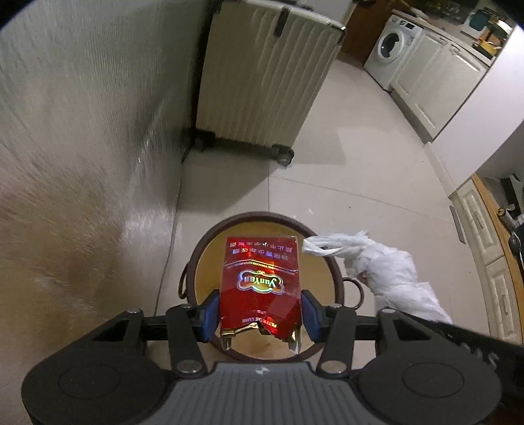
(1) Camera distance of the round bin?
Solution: about 36.1 cm
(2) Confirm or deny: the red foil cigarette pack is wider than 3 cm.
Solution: yes
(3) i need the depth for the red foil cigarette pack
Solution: about 14.7 cm
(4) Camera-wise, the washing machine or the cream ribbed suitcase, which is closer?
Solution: the cream ribbed suitcase
